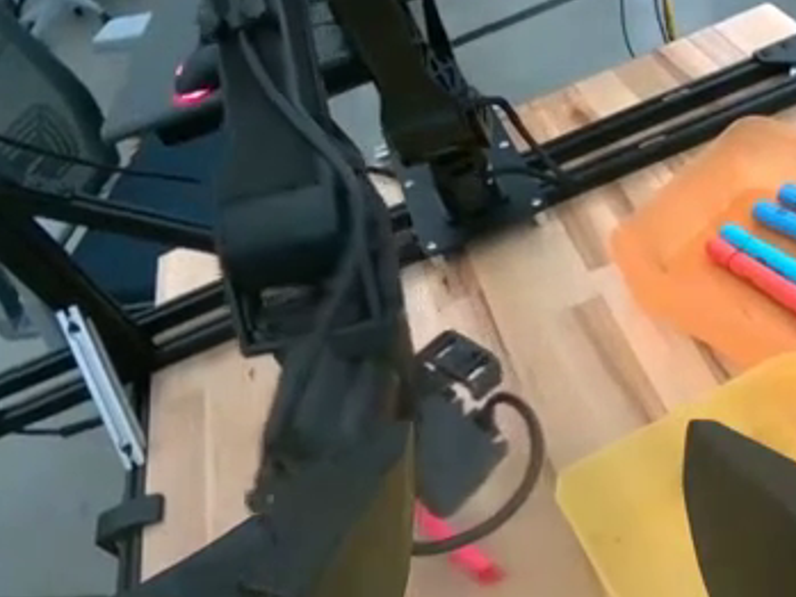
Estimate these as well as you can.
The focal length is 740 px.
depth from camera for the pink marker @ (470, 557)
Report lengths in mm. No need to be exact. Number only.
511

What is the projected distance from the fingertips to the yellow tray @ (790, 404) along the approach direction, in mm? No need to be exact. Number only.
346

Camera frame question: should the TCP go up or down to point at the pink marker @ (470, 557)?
down

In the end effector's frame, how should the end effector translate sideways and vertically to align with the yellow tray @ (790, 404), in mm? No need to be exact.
right 192, down 167

